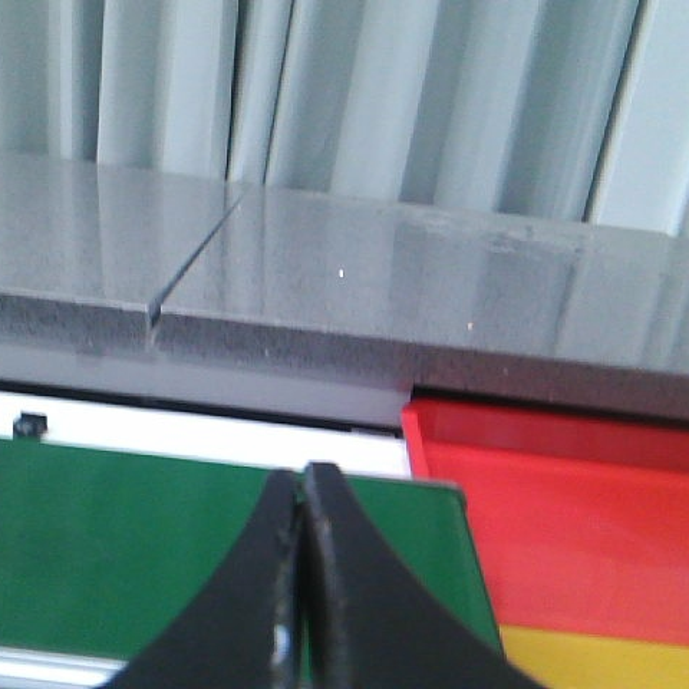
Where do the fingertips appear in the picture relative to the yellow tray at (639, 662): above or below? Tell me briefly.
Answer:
The fingertips appear above the yellow tray at (639, 662) in the picture.
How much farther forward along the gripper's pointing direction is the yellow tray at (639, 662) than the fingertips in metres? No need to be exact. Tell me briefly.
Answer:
Still 0.18 m.
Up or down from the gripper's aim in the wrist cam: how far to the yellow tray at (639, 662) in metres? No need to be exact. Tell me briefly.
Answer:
You need 0.21 m down.
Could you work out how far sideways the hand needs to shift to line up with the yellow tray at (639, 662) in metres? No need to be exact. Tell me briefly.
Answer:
I'd say 0.17 m to the right.
